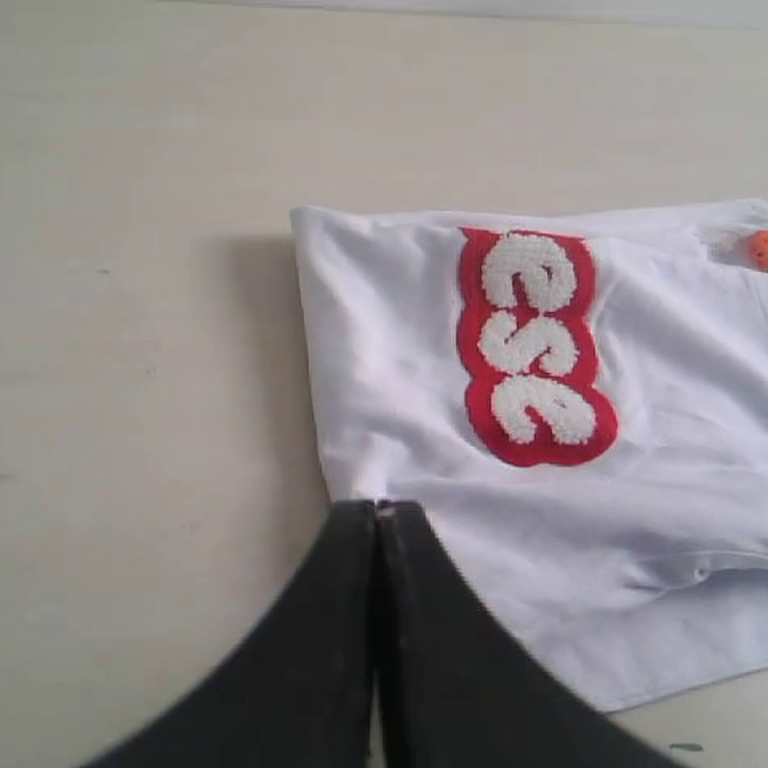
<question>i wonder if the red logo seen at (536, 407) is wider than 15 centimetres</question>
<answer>No.</answer>
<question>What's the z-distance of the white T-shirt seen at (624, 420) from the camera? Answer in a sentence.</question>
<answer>Seen from the camera, the white T-shirt seen at (624, 420) lies at a depth of 35.9 centimetres.</answer>
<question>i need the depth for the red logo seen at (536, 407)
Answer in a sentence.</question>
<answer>The camera is separated from the red logo seen at (536, 407) by 35.2 centimetres.</answer>
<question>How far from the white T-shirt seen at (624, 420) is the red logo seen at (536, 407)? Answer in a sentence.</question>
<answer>The straight-line distance between the red logo seen at (536, 407) and the white T-shirt seen at (624, 420) is 4.2 centimetres.</answer>
